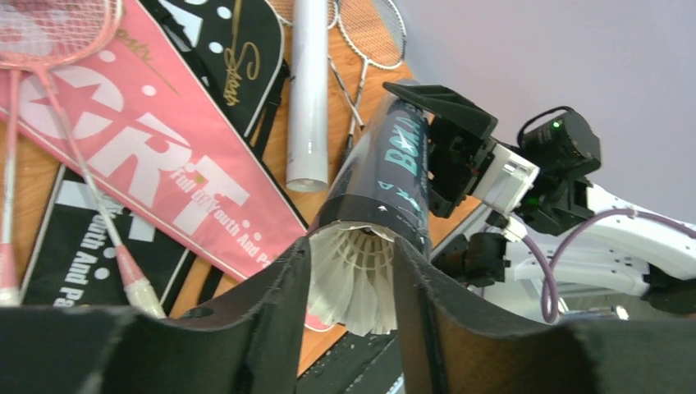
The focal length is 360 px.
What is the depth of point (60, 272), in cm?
37.2
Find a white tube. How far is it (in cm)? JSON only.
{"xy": [308, 127], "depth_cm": 55.9}
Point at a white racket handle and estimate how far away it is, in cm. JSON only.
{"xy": [141, 295], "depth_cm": 39.0}
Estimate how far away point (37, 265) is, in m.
0.364
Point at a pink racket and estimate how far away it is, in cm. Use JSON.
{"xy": [54, 30], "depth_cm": 42.0}
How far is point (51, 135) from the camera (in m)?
0.391
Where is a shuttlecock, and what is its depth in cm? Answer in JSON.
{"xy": [351, 286], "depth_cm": 17.6}
